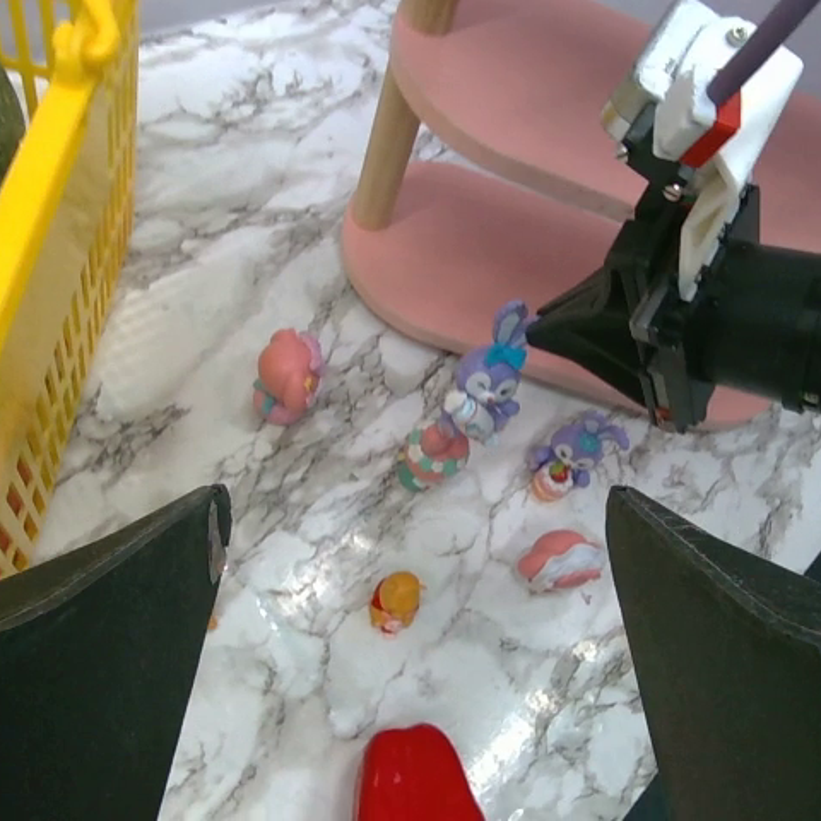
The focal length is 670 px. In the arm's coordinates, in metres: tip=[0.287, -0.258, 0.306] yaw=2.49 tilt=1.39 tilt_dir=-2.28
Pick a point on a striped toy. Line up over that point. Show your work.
Striped toy: at (431, 454)
Spot straight below the gripper: (295, 681)
Error right in the picture: about 0.065 m
Error up in the picture: about 0.129 m
Picture right, in the arm's axes = (cos(yaw), sin(yaw)) = (cos(2.49), sin(2.49)) = (-0.795, 0.606)
Picture up, in the arm's axes = (-sin(yaw), cos(yaw)) = (-0.606, -0.795)
Move = error right * picture right + error up * picture up = 0.065 * (-0.795, 0.606) + 0.129 * (-0.606, -0.795) = (-0.130, -0.063) m
Target = tip + move = (0.287, -0.258) + (-0.130, -0.063) = (0.157, -0.321) m
Distance to move = sqrt((-0.130)^2 + (-0.063)^2) = 0.144 m
Lined up before moving (within 0.02 m)? 0.144 >= 0.02, so no
